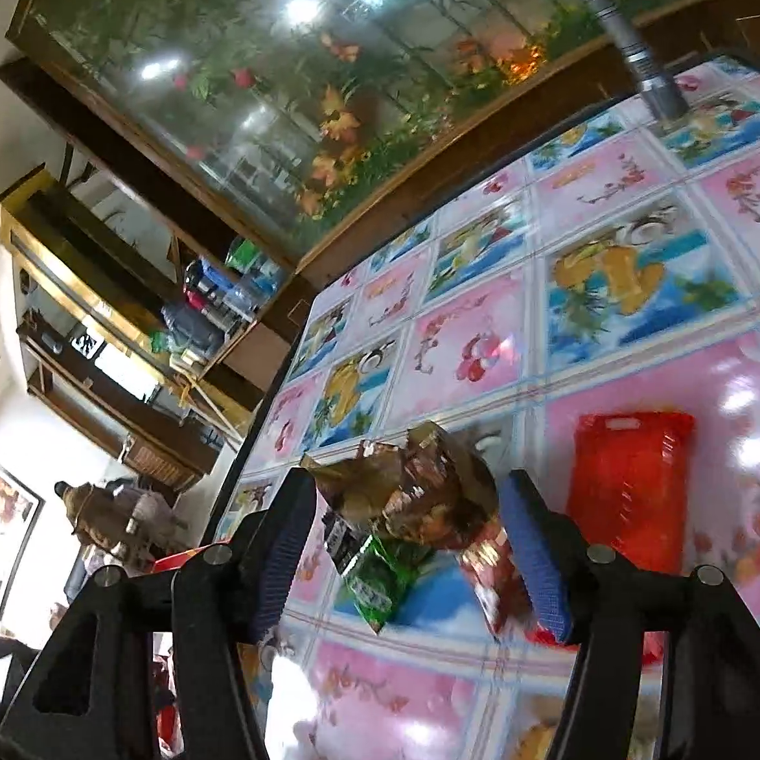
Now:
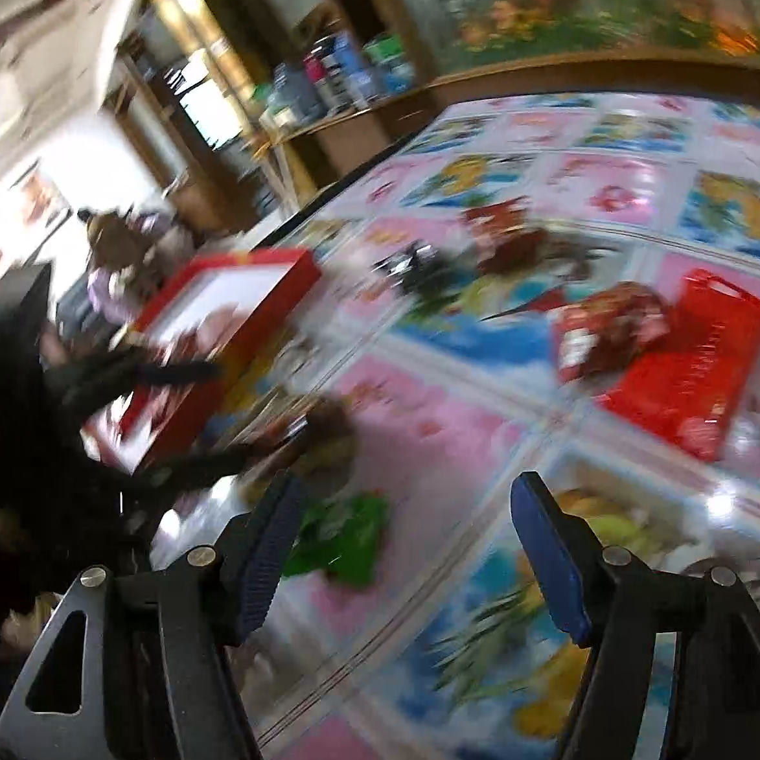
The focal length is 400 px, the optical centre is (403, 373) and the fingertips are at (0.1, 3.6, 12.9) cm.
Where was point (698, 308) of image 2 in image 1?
[598, 471]
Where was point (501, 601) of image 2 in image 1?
out of view
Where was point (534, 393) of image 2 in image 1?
[472, 644]
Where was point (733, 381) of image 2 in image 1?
[666, 545]
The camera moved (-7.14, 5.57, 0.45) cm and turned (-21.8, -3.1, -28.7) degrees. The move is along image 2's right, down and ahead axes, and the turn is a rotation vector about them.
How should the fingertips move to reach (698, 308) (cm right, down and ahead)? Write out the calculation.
Match in image 1: (598, 471)
Lens distortion: too large to triangulate
Depth by eye ≈ 15.6 cm
Right of the camera ≈ 14.6 cm
Down from the camera ≈ -3.2 cm
From the fingertips = (right, down, depth) − fingertips = (14.6, -3.2, 15.6) − (0.1, 3.6, 12.9) = (14.5, -6.8, 2.7) cm
Is that point where the fingertips would close? no
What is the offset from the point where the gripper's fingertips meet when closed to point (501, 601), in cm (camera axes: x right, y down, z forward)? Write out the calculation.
Match in image 1: out of view, so can't triangulate
Depth by eye ≈ 13.0 cm
Right of the camera ≈ 3.7 cm
Down from the camera ≈ 8.6 cm
From the fingertips = (right, down, depth) − fingertips = (3.7, 8.6, 13.0) − (0.1, 3.6, 12.9) = (3.6, 5.0, 0.1) cm
Is that point where the fingertips would close? no
